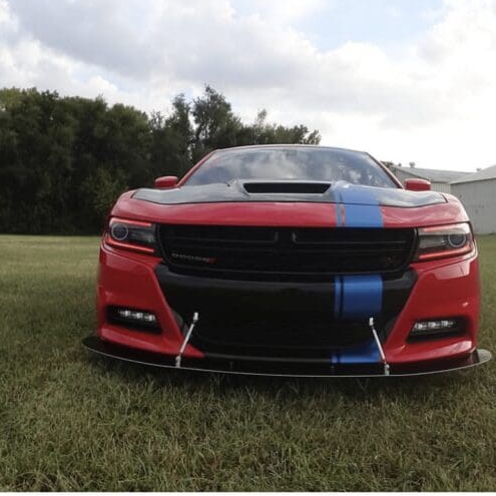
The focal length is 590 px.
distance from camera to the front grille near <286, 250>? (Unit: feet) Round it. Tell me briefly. I'd estimate 9 ft.
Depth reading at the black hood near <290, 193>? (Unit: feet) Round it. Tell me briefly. 10 ft, roughly.
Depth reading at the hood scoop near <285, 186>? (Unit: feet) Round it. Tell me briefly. That's 11 ft.
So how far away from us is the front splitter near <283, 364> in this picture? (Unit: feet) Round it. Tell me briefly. About 9 ft.
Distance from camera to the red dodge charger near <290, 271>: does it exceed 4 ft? Yes
